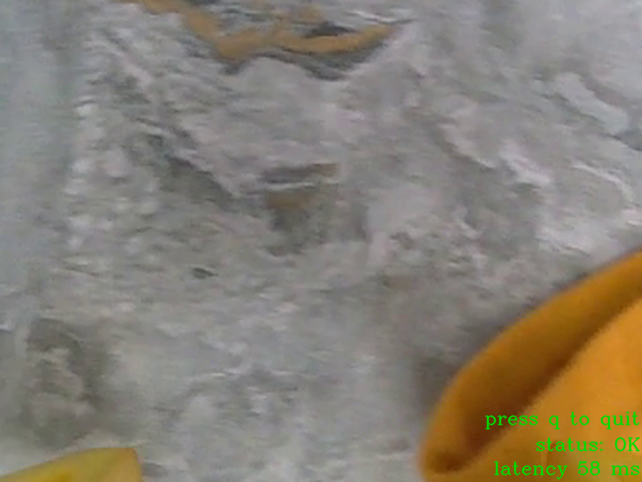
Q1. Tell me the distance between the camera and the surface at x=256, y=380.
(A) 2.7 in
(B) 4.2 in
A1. (B) 4.2 in

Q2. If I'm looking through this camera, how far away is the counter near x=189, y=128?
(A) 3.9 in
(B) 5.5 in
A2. (A) 3.9 in

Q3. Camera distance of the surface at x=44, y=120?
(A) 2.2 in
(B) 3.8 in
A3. (B) 3.8 in

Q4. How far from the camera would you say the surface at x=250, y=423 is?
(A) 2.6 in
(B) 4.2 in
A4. (B) 4.2 in

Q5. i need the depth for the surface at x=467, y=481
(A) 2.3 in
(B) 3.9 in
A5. (B) 3.9 in

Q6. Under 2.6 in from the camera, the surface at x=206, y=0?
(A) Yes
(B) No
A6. (B) No

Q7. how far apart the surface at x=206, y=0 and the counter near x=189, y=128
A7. 0.7 in

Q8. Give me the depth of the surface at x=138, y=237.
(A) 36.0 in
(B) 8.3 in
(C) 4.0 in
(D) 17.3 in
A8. (C) 4.0 in

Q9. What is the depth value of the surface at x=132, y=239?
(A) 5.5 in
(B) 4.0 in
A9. (B) 4.0 in

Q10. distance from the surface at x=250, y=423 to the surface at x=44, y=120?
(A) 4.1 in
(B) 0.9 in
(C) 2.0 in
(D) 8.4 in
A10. (C) 2.0 in

